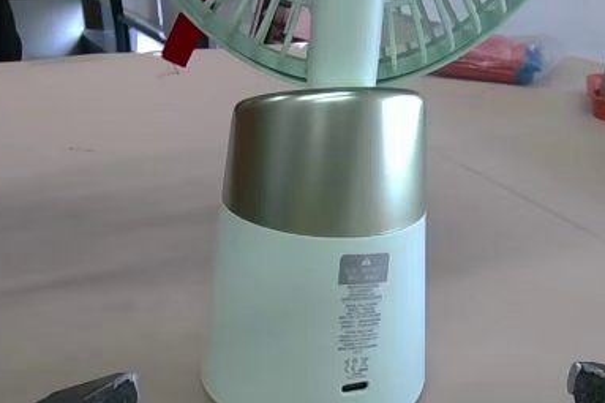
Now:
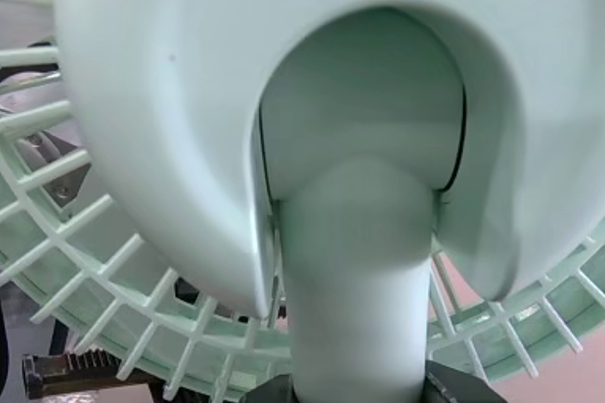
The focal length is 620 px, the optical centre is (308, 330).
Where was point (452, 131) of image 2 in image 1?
out of view
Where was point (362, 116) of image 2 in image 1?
out of view
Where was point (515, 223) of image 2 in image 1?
out of view
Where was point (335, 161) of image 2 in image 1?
out of view
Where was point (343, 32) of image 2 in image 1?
out of view
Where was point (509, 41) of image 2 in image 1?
out of view
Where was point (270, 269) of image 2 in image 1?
out of view
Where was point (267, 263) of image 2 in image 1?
out of view
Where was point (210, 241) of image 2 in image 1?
out of view
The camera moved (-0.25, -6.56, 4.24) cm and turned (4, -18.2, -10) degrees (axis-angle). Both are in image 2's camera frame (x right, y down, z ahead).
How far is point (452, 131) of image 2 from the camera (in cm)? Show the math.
Match in image 1: out of view, so can't triangulate
Depth ~ 6.3 cm
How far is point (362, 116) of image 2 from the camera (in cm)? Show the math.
Match in image 1: out of view, so can't triangulate
Depth ~ 6.2 cm
